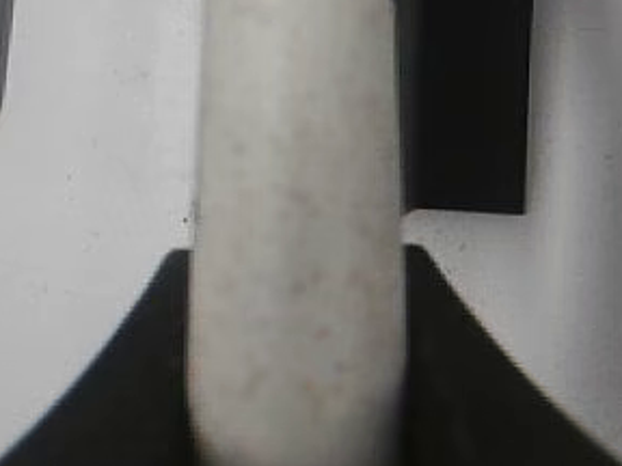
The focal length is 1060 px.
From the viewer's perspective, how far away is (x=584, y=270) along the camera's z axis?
300mm

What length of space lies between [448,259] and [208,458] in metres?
0.221

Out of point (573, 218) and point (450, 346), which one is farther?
point (573, 218)

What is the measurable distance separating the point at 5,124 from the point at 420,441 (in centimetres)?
25.9

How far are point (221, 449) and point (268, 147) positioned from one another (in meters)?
0.025

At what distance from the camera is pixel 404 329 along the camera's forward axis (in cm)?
9.7

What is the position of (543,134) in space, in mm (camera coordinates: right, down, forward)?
(66, -28, 299)

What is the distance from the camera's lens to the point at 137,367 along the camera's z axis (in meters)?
0.092

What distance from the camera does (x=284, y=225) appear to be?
3.44 inches

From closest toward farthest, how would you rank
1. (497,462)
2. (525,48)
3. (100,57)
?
(497,462) < (525,48) < (100,57)

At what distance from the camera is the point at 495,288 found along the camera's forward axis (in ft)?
0.997

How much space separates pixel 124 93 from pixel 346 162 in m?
0.238

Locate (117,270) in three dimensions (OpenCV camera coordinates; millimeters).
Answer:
(-58, 11, 319)

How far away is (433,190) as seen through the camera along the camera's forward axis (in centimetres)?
30.1

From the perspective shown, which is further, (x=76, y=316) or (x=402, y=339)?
(x=76, y=316)

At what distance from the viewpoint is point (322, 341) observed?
0.088m

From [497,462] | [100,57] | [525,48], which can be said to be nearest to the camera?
[497,462]

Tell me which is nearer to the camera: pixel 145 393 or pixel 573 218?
pixel 145 393

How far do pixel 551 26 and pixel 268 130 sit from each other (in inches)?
8.94

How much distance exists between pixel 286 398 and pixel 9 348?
0.835 ft

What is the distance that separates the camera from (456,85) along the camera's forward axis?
29.7 centimetres

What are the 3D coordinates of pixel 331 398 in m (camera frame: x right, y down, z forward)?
(0.002, 0.013, 0.088)

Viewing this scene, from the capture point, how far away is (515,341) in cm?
30.4
